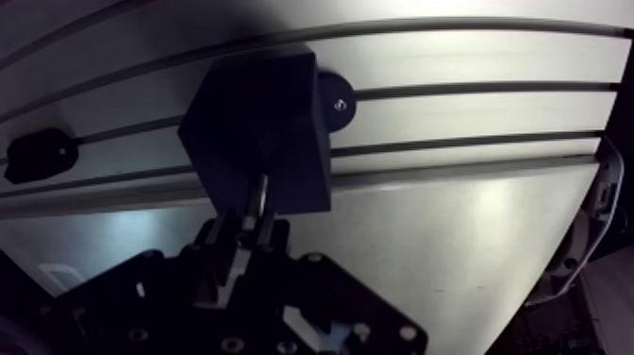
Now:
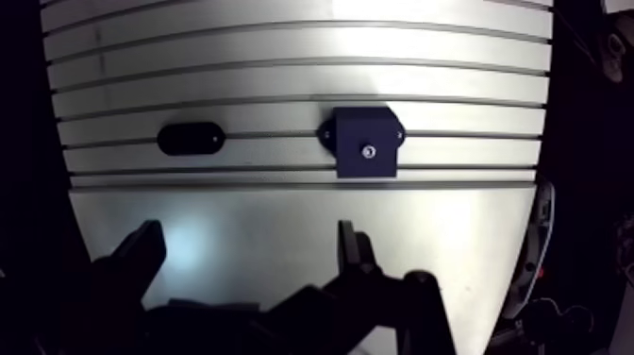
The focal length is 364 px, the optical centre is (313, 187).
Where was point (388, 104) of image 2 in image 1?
[312, 48]
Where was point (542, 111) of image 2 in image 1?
[625, 42]
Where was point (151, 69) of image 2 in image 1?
out of view
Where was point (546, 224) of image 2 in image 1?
[604, 216]
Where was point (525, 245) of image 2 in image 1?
[566, 239]
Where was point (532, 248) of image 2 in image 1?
[577, 242]
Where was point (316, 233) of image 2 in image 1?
hidden
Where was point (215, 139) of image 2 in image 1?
[63, 151]
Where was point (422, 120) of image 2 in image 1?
[384, 69]
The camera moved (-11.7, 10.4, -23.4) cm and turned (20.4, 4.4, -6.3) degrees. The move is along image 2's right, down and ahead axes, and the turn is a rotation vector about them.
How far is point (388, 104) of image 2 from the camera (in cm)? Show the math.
In image 1: (312, 48)
Lens distortion: too large to triangulate
Depth by eye ≈ 47.4 cm
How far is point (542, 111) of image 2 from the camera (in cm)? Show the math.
In image 1: (625, 42)
Lens distortion: too large to triangulate
Depth by eye ≈ 46.1 cm
